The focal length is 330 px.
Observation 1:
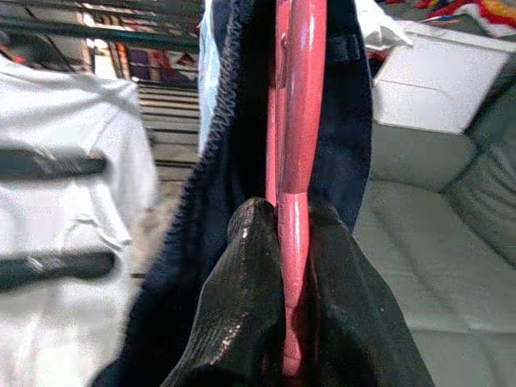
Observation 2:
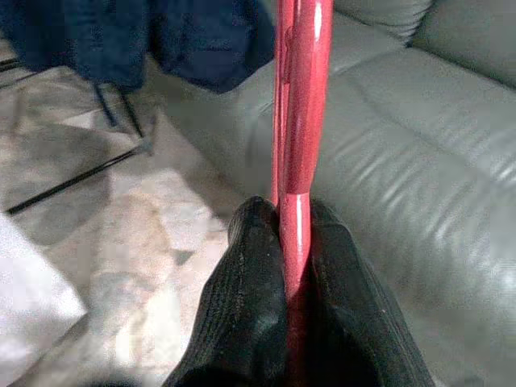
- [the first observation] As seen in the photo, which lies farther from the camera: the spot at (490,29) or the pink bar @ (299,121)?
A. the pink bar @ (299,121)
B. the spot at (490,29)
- B.
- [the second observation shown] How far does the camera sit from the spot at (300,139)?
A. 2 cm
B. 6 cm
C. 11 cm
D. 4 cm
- B.
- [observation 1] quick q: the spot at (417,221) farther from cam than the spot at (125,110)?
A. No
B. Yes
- B.
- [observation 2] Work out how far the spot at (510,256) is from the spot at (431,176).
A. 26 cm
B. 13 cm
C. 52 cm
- B.
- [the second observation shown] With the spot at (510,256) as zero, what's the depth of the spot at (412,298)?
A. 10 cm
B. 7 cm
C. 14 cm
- A.
